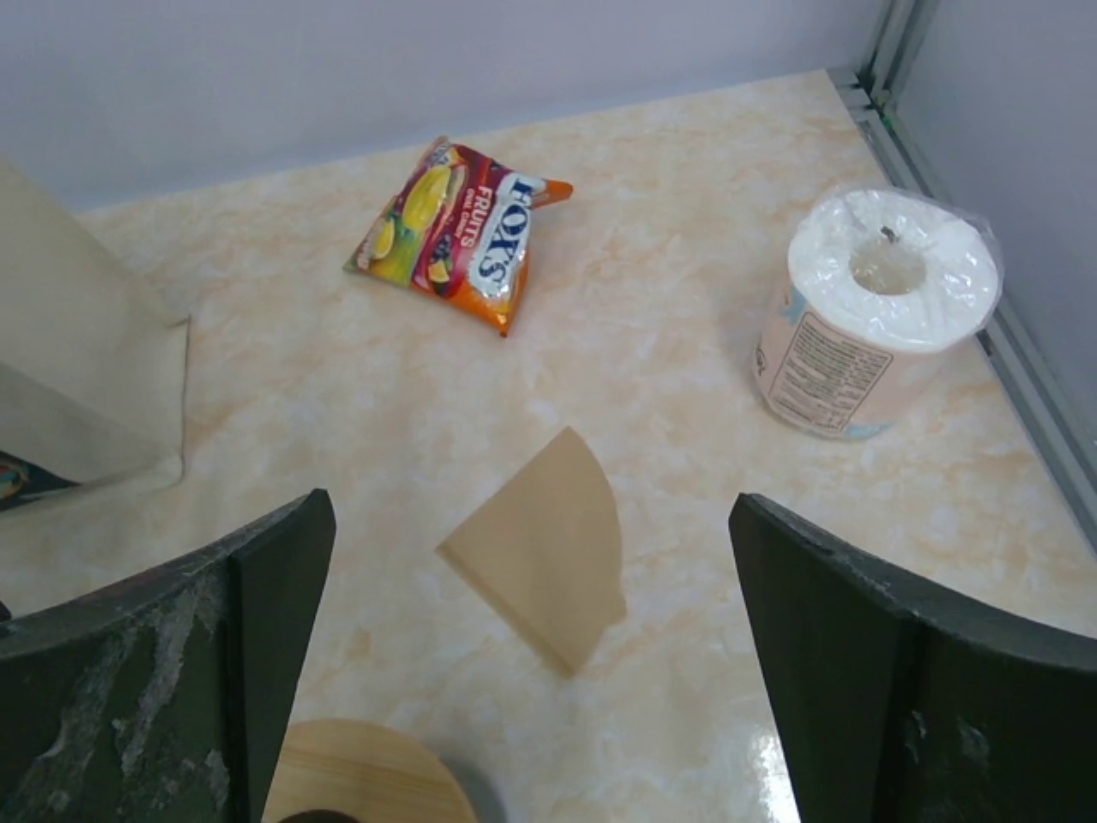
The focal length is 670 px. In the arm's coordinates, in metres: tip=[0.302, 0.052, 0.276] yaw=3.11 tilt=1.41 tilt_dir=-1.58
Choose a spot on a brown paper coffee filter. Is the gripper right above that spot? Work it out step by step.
Brown paper coffee filter: pixel (539, 549)
Going straight down, the gripper lands at: (596, 693)
Gap right in the picture ≈ -0.033 m
Gap up in the picture ≈ 0.084 m
Picture right, in the arm's axes = (cos(yaw), sin(yaw)) = (cos(3.11), sin(3.11)) = (-1.000, 0.032)
Picture up, in the arm's axes = (-sin(yaw), cos(yaw)) = (-0.032, -1.000)
Move = gap right · picture right + gap up · picture up = -0.033 · (-1.000, 0.032) + 0.084 · (-0.032, -1.000) = (0.030, -0.085) m
New position = tip + move = (0.302, 0.052) + (0.030, -0.085) = (0.332, -0.033) m
Distance to move = √(0.030² + (-0.085)²) = 0.090 m
Lined up (within 0.02 m)? 0.090 ≥ 0.02, so no
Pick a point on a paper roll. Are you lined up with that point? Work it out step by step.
Paper roll: pixel (893, 282)
Going straight down, the gripper lands at: (596, 693)
Gap right in the picture ≈ 0.170 m
Gap up in the picture ≈ 0.184 m
Picture right, in the arm's axes = (cos(yaw), sin(yaw)) = (cos(3.11), sin(3.11)) = (-1.000, 0.032)
Picture up, in the arm's axes = (-sin(yaw), cos(yaw)) = (-0.032, -1.000)
Move = gap right · picture right + gap up · picture up = 0.170 · (-1.000, 0.032) + 0.184 · (-0.032, -1.000) = (-0.176, -0.179) m
New position = tip + move = (0.302, 0.052) + (-0.176, -0.179) = (0.126, -0.127) m
Distance to move = √((-0.176)² + (-0.179)²) = 0.251 m
Lined up (within 0.02 m)? 0.251 ≥ 0.02, so no
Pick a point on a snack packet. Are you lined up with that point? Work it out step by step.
Snack packet: pixel (448, 239)
Going straight down, the gripper lands at: (596, 693)
Gap right in the picture ≈ -0.094 m
Gap up in the picture ≈ 0.300 m
Picture right, in the arm's axes = (cos(yaw), sin(yaw)) = (cos(3.11), sin(3.11)) = (-1.000, 0.032)
Picture up, in the arm's axes = (-sin(yaw), cos(yaw)) = (-0.032, -1.000)
Move = gap right · picture right + gap up · picture up = -0.094 · (-1.000, 0.032) + 0.300 · (-0.032, -1.000) = (0.084, -0.303) m
New position = tip + move = (0.302, 0.052) + (0.084, -0.303) = (0.386, -0.251) m
Distance to move = √(0.084² + (-0.303)²) = 0.314 m
Lined up (within 0.02 m)? 0.314 ≥ 0.02, so no
